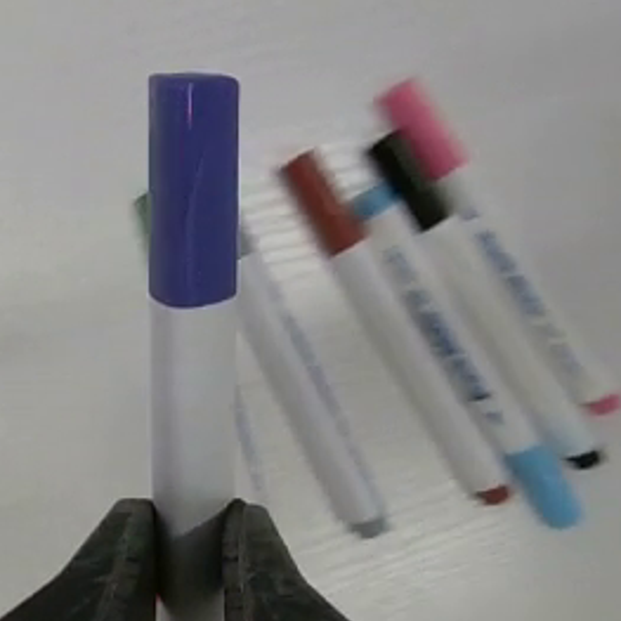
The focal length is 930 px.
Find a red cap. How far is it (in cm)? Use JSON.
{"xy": [303, 178], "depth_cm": 27.0}
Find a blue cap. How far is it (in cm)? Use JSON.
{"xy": [192, 107], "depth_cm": 12.5}
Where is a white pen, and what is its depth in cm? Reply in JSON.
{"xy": [449, 426], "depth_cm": 28.3}
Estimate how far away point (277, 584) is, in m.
0.105
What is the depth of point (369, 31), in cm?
27.6
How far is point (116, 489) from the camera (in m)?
0.269
